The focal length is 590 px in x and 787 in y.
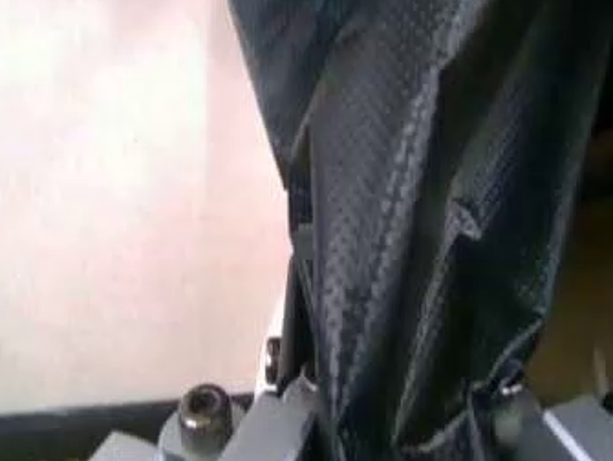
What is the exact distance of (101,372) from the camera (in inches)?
18.78

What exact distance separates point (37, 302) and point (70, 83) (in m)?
0.14

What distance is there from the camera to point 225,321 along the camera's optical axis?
0.48m

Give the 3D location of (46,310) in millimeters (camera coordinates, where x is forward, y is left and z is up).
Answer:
(427, 184, -43)

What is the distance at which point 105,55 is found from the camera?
1.106ft

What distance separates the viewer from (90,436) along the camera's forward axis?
50.9 centimetres

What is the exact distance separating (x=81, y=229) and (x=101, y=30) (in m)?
0.11

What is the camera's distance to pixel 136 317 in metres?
0.45

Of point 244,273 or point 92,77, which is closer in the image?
point 92,77

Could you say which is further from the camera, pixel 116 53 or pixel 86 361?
pixel 86 361

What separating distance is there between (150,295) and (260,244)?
87 millimetres

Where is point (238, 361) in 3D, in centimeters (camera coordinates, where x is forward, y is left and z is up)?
(51.1, 5.7, -8.5)

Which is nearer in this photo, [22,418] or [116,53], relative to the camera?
[116,53]

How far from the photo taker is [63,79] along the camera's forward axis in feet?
1.11

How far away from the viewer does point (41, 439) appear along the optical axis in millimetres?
492

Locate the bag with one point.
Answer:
(429, 249)

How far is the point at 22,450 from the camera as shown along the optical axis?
0.49 m

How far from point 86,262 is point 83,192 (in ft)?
0.15
